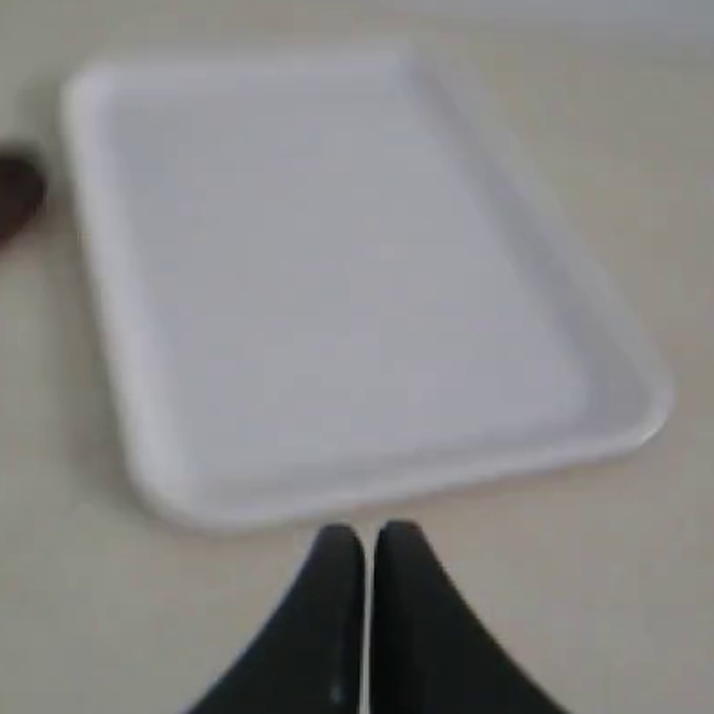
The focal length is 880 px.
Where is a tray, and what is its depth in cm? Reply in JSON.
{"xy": [353, 315], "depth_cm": 34.3}
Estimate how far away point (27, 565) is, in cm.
27.1
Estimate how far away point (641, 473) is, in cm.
31.3
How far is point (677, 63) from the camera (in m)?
0.483
